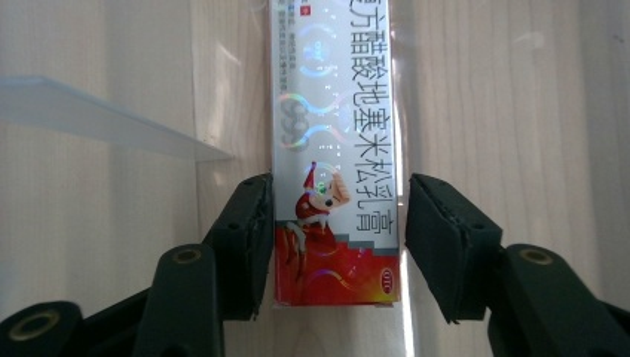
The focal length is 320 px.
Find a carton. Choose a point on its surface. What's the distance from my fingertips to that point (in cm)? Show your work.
Where the fingertips would meet: pixel (339, 203), depth ≈ 11.2 cm
Carton: pixel (338, 149), depth ≈ 9.0 cm
Forward = object depth − fingertip depth = 9.0 − 11.2 = -2.2 cm
Right of the fingertips ≈ -0.2 cm
Down from the fingertips ≈ -1.7 cm
Distance = √(forward² + right² + down²) = √((-2.2)² + (-0.2)² + (-1.7)²) = 2.8 cm
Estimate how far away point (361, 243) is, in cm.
9.3
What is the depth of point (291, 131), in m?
0.090
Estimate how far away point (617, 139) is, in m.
0.128
